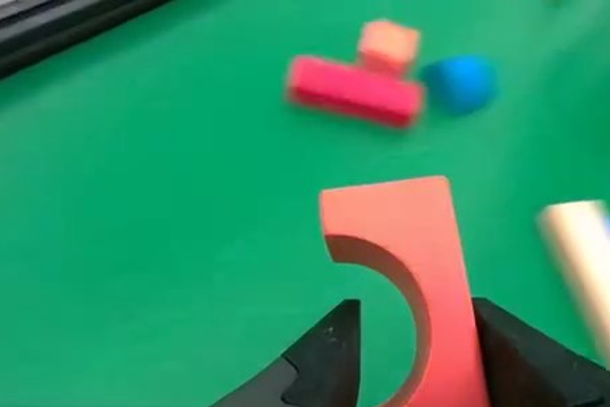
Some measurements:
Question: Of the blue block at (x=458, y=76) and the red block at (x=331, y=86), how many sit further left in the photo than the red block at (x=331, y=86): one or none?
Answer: none

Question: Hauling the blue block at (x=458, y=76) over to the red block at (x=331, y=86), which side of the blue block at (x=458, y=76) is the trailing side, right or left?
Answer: right

